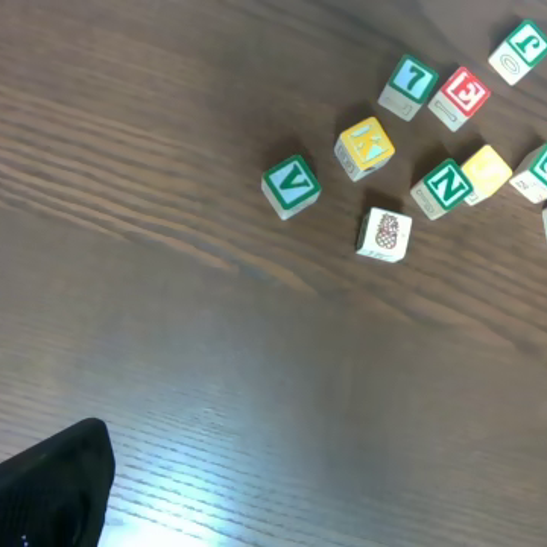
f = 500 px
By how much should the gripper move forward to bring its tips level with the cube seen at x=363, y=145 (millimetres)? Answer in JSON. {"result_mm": 281}
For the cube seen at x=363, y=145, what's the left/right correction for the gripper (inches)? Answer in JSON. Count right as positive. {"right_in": 0.5}
